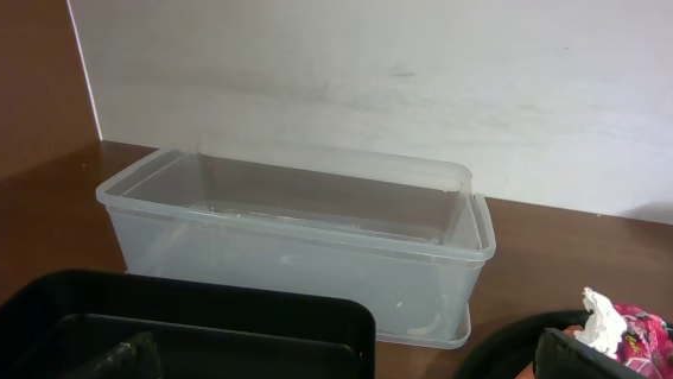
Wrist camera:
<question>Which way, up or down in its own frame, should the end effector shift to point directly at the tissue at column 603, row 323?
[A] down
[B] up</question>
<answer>[A] down</answer>
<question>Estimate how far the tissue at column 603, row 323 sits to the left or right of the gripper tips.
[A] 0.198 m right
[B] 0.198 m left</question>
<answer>[A] 0.198 m right</answer>
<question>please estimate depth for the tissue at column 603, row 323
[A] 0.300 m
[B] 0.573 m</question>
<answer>[A] 0.300 m</answer>
